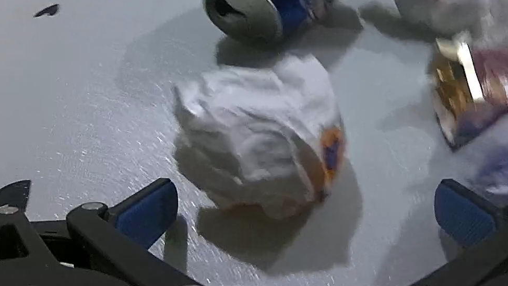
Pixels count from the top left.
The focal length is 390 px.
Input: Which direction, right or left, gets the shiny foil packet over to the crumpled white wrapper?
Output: left
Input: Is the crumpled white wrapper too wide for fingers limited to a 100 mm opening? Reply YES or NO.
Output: NO.
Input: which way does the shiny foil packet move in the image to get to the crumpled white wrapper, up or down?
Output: down
